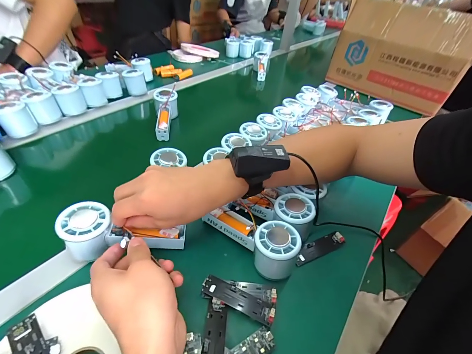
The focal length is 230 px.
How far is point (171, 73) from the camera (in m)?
0.778
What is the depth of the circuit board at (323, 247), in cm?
35.2
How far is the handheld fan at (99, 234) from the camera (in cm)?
31.1
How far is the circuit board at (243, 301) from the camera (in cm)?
28.6
